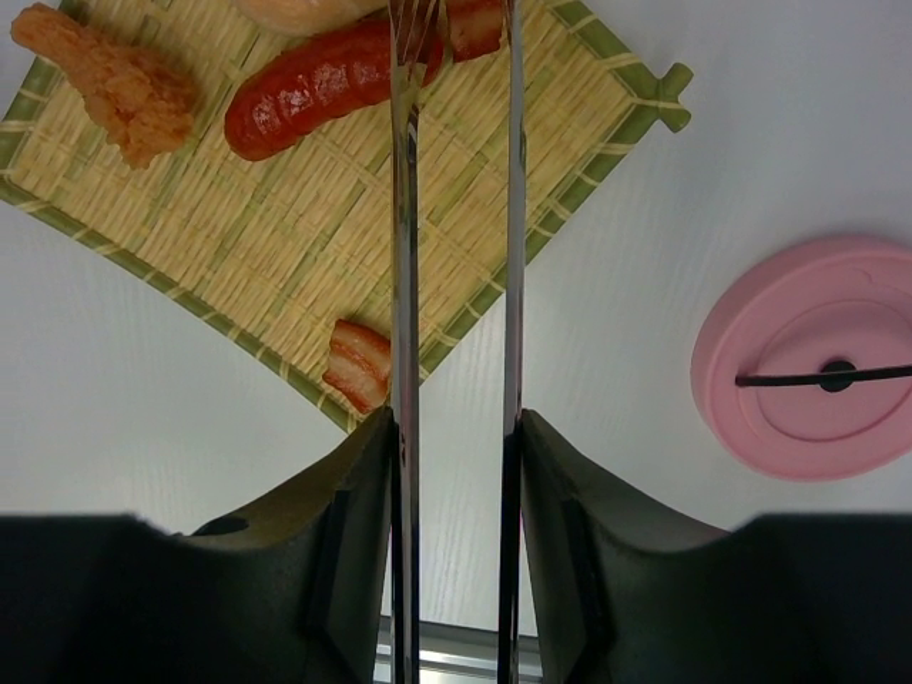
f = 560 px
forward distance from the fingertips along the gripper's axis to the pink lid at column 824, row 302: 9.3 centimeters
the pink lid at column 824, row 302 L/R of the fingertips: right
